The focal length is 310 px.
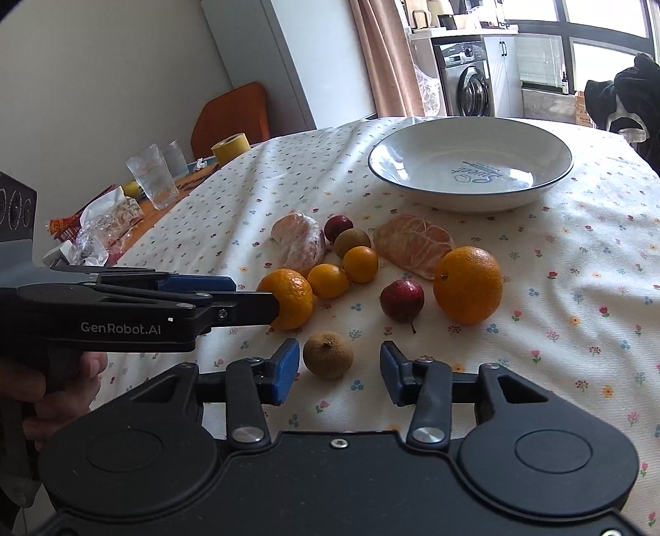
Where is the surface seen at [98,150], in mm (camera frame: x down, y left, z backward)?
(-531, 1043, -953)

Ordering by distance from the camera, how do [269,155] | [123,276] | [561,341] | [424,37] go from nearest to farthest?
[561,341] → [123,276] → [269,155] → [424,37]

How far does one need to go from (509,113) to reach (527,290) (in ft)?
8.203

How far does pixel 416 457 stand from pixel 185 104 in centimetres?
155.1

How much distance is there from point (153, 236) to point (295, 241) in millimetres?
308

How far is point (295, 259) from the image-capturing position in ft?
0.790

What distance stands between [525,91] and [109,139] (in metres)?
2.970

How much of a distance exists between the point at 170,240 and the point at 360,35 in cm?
114.0

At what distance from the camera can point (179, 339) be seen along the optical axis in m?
0.110

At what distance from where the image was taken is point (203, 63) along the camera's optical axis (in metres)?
1.103

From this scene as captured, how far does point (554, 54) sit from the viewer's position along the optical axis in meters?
1.585

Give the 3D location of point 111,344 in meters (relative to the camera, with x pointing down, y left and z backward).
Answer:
(0.028, 0.088, -0.093)

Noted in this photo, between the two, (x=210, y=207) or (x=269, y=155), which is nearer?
(x=210, y=207)

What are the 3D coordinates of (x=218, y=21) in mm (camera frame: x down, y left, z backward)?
(-1123, 540, -948)

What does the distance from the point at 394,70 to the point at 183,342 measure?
1347mm

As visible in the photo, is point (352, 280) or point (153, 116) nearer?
point (352, 280)

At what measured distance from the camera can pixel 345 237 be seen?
236 mm

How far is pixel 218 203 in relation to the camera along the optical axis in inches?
17.12

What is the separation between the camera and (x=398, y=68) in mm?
1091

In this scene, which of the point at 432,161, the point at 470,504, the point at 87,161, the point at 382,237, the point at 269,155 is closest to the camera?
the point at 470,504

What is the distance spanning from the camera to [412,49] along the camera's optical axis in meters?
1.269

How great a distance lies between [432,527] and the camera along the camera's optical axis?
0.107ft

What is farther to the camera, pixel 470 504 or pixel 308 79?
pixel 308 79
